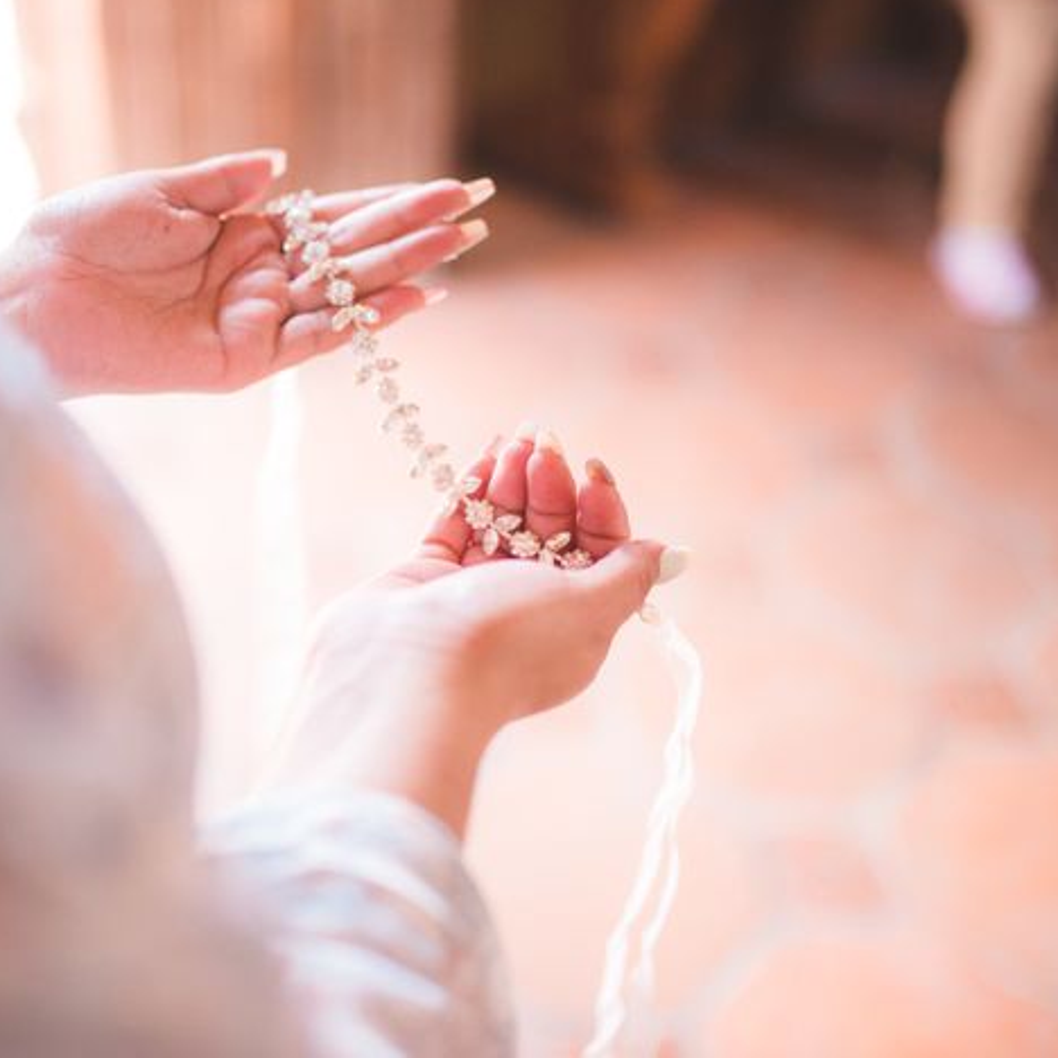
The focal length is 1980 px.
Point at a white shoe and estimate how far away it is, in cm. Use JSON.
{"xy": [986, 274], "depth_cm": 207.0}
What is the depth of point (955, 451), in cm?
181.9
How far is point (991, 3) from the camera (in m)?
1.958
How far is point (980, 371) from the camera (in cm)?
194.9
